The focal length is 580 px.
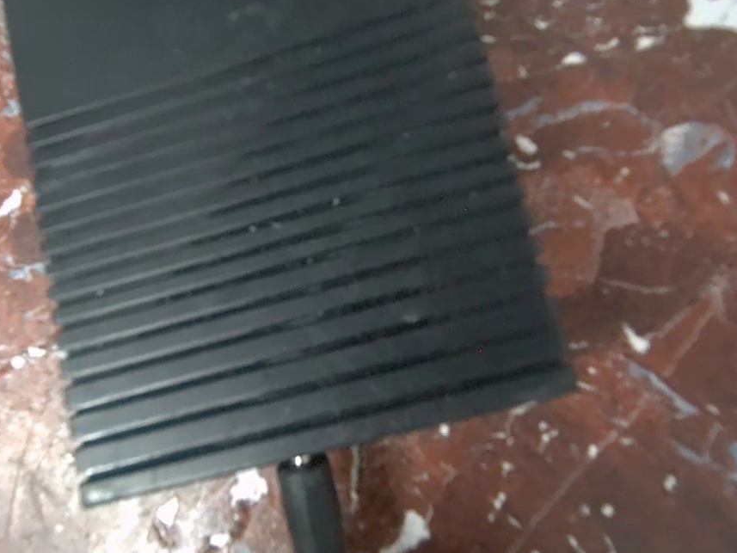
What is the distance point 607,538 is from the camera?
0.099m

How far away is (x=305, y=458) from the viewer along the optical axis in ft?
0.266

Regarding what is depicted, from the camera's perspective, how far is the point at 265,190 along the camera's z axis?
7.8 centimetres

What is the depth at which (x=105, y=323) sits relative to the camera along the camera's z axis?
0.252ft

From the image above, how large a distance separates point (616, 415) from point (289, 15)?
79mm

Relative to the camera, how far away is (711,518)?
9.9cm

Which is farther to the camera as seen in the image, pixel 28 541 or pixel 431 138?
pixel 28 541

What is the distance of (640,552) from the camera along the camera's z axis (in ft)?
0.325

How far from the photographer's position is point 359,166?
0.257ft

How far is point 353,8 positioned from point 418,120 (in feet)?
0.059

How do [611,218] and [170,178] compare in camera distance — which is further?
[611,218]

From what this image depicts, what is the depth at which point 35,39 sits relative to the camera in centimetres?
8.2

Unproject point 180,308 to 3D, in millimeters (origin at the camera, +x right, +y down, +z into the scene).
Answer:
(-26, 4, 77)

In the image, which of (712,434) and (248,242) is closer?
(248,242)

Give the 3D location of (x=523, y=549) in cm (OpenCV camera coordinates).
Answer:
(2.5, 4.2, 9.9)

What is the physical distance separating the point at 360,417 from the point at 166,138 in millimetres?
45

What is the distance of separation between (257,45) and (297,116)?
0.46 inches

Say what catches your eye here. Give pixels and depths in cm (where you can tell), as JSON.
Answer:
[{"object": "thin black plug", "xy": [310, 516]}, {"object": "switch", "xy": [254, 106], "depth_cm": 8.0}]
